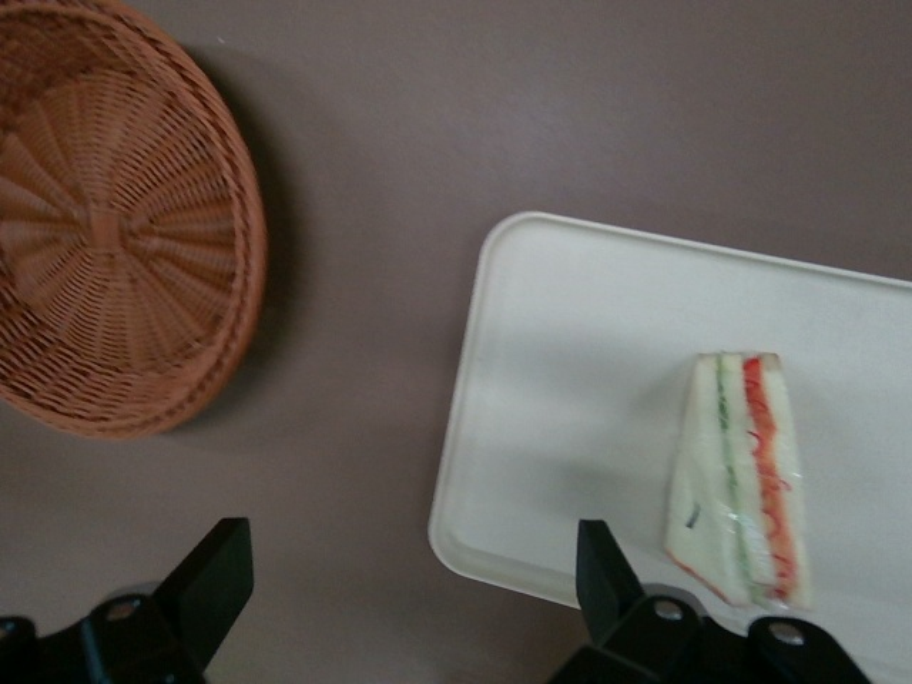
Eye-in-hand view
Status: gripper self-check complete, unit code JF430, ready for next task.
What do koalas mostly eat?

Koalas mostly eat eucalyptus leaves.

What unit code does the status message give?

The unit code is JF430.

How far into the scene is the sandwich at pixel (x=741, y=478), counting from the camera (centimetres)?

about 30.6 cm

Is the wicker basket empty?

Yes, the part of the basket in view is empty.

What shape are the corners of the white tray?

Rounded

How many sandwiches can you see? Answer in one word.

One

